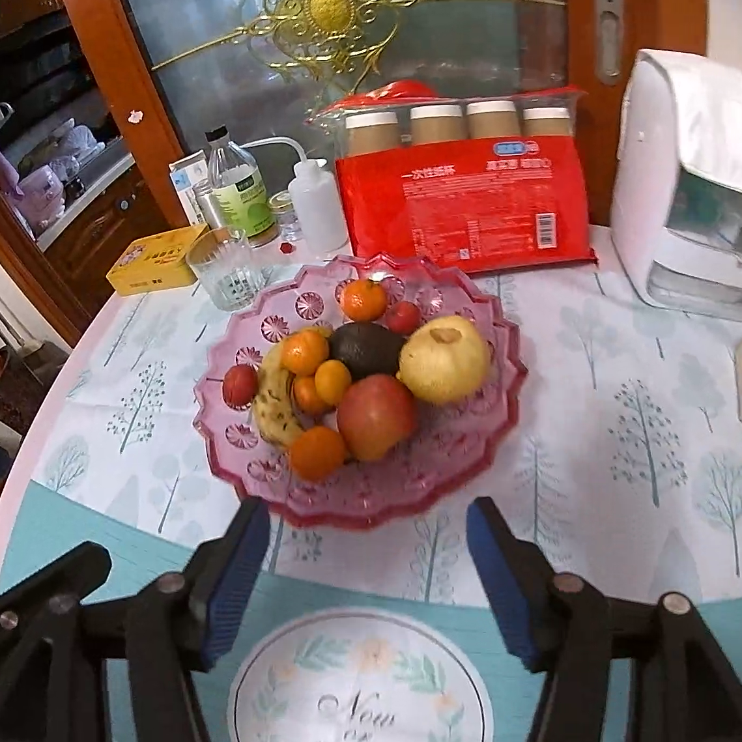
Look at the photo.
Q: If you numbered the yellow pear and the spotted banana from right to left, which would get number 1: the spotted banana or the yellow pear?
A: The yellow pear.
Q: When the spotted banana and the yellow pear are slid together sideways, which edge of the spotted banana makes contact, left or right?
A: Right.
